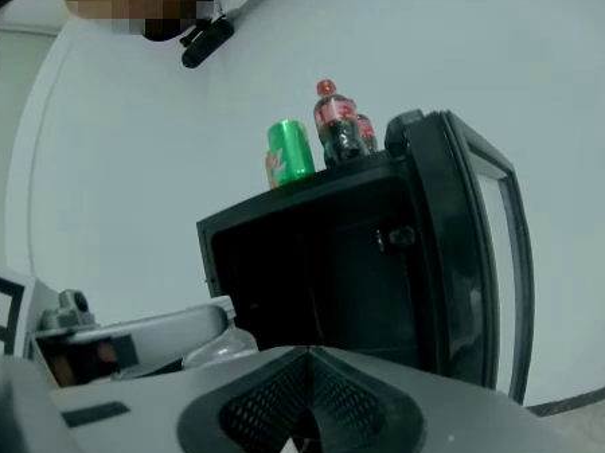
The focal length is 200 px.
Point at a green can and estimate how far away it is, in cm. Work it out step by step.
Position in the image: (292, 160)
Endpoints: (269, 155), (309, 147)
Size in the image = √((309 - 269)² + (155 - 147)²) = 41 px
Physical size ≈ 6.0 cm
Distance from the camera = focal length × physical size / size in the image = 200 × 6.0 / 41 = 29.3 cm
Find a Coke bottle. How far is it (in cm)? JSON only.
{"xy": [336, 122], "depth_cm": 24.1}
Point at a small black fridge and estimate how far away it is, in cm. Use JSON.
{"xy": [370, 256], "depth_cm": 49.6}
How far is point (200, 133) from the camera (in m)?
1.02
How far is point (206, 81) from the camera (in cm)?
107.5
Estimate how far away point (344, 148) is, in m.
0.24
